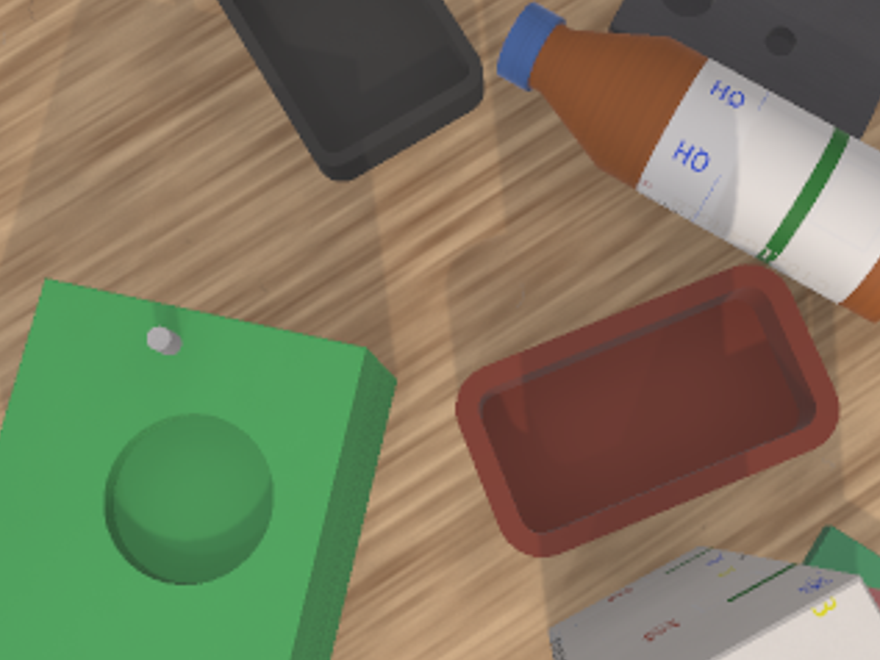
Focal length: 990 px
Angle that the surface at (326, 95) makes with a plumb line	90°
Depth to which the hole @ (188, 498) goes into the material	8 millimeters
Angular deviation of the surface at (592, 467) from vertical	90°
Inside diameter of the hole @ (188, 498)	53 millimeters
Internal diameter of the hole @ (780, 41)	12 millimeters
